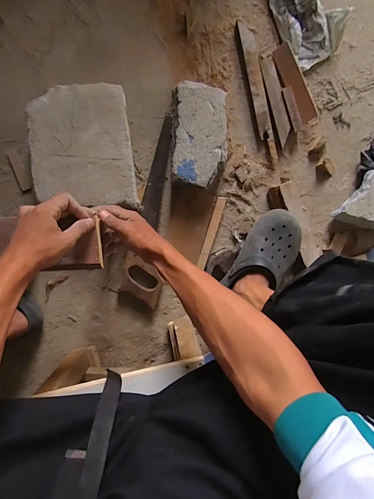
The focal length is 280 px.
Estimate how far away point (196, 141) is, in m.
0.586
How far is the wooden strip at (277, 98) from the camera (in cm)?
65.4
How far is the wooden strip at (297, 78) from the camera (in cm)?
65.6
